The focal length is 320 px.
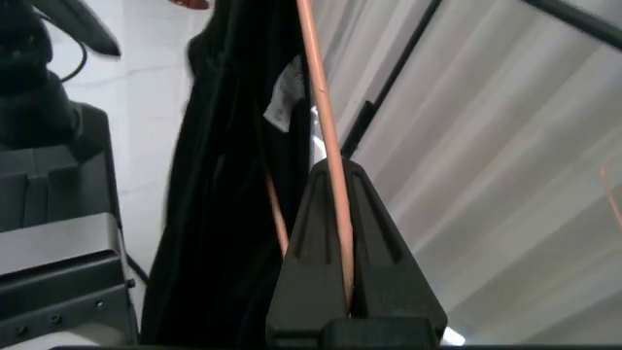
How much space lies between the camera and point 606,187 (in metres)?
0.833

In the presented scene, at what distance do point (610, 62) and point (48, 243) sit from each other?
1.222m

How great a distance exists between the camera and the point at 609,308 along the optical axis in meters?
0.845

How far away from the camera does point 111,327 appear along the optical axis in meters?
0.306

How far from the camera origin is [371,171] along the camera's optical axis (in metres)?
1.639

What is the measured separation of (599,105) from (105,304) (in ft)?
3.841

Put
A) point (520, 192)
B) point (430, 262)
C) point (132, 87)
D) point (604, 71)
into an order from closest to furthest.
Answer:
point (604, 71) < point (520, 192) < point (430, 262) < point (132, 87)

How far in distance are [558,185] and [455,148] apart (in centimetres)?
36.9

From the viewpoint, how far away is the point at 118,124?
150.6 centimetres

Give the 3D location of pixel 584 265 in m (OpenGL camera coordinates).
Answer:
(0.802, -0.260, -0.892)

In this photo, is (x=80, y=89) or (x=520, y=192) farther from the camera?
(x=80, y=89)

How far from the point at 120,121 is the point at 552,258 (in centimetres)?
186.0

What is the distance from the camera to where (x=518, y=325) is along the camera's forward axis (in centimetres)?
104.7

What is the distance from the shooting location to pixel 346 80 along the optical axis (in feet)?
5.873

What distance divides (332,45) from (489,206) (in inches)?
50.69

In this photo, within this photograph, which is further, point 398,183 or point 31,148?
point 398,183

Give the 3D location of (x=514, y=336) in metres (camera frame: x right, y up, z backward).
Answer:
(0.705, -0.548, -1.052)

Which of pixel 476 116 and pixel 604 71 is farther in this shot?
pixel 476 116

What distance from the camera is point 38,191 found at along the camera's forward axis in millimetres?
349

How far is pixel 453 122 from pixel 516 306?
69.3 centimetres

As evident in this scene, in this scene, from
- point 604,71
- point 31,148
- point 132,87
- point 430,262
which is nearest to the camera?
point 31,148

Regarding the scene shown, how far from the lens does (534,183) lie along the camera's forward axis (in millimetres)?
990

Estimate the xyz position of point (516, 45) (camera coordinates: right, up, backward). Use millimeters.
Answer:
(678, 427, -1002)
